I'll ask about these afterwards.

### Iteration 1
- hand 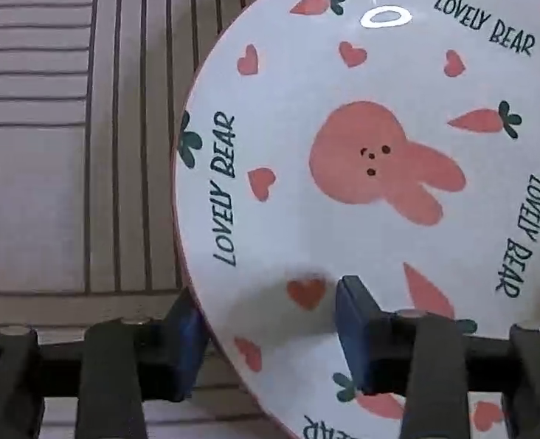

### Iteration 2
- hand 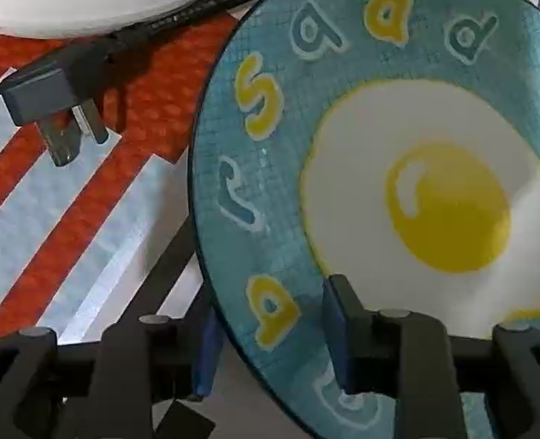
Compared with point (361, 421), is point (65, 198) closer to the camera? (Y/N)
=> N
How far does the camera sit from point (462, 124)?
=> 203 mm
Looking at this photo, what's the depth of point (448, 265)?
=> 186 mm
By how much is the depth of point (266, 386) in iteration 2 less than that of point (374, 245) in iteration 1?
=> 39 mm
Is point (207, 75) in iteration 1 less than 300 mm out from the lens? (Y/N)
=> Y
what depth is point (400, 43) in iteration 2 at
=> 198 mm
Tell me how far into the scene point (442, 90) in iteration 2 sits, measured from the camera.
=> 204 mm
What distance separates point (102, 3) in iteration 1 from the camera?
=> 201 mm
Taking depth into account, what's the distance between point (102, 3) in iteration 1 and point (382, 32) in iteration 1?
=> 111 mm
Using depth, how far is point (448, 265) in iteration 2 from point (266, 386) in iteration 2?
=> 86 mm
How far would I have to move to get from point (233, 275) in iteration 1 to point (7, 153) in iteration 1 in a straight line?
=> 97 mm
